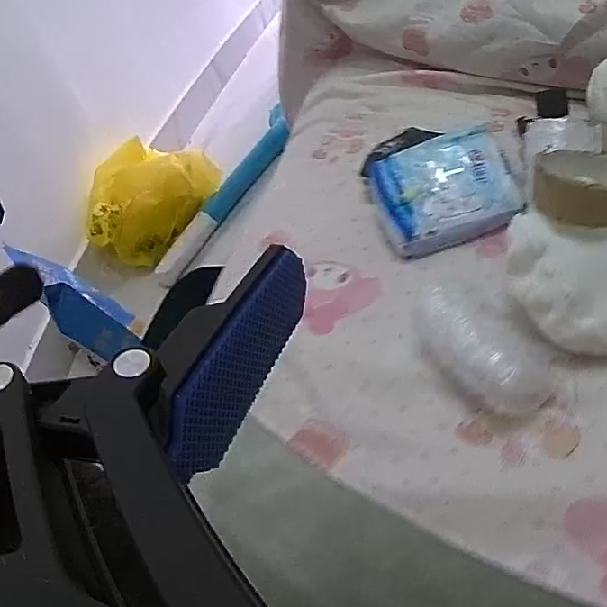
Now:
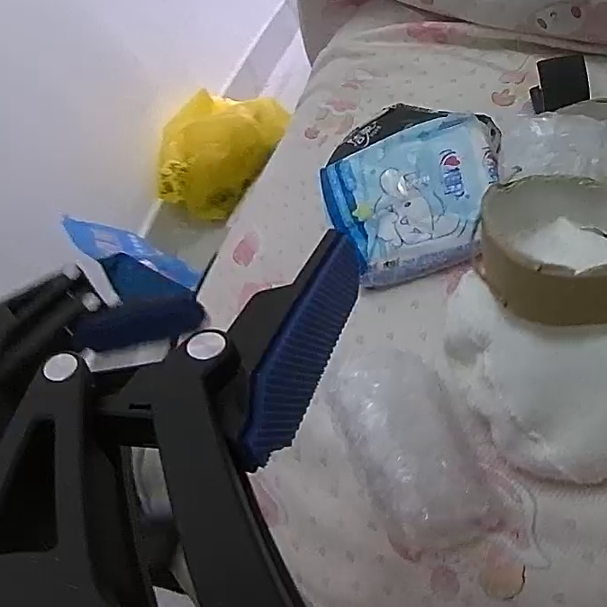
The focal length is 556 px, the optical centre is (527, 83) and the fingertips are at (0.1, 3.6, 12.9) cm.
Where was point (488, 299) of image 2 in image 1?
[542, 221]
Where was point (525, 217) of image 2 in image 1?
[568, 166]
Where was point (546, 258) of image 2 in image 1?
[589, 180]
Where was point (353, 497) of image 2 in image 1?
[423, 407]
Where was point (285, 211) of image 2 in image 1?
[310, 211]
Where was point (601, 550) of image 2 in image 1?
out of view
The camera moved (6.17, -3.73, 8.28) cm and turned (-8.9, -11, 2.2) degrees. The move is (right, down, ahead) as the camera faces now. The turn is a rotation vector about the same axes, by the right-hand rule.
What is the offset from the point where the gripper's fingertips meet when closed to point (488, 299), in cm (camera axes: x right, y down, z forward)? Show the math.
In image 1: (542, 221)
Lens distortion: significant, but it mostly cancels in the depth
With the camera's turn undone = (542, 221) rotated by (8.9, 11, -2.2) degrees = (653, 131)
Disparity in y = 131 − 299 = -168 px
Pixels from centre = 131 − 83 = 48 px
Depth = (focal length × move down − pixels from centre × move ahead) ÷ disparity = (556 × (-3.73) − 48 × 8.28) ÷ (-168) = (-2073.88 − 397.44) ÷ (-168) = -2471.32 ÷ (-168) = 14.7 cm
Right of the camera ≈ -1.1 cm
Down from the camera ≈ 6.0 cm
From the fingertips = (right, down, depth) − fingertips = (-1.1, 6.0, 14.7) − (0.1, 3.6, 12.9) = (-1.2, 2.4, 1.8) cm
Between the fingers? no
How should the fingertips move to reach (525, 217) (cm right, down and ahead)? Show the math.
In image 1: (568, 166)
Lens distortion: small
With the camera's turn undone = (568, 166) rotated by (8.9, 11, -2.2) degrees = (679, 76)
Disparity in x = 679 − 525 = 154 px
Pixels from centre = 679 − 527 = 152 px
Depth = (focal length × move right − pixels from centre × move ahead) ÷ disparity = (556 × 6.17 − 152 × 8.28) ÷ 154 = (3430.52 − 1258.56) ÷ 154 = 2171.96 ÷ 154 = 14.1 cm
Right of the camera = (x − centre x) × depth ÷ focal length = (525 − 527) × 14.1 ÷ 556 = -0.1 cm
Down from the camera = (y − centre y) × depth ÷ focal length = (217 − 83) × 14.1 ÷ 556 = 3.4 cm
From the fingertips = (right, down, depth) − fingertips = (-0.1, 3.4, 14.1) − (0.1, 3.6, 12.9) = (-0.2, -0.2, 1.2) cm
Between the fingers? maybe
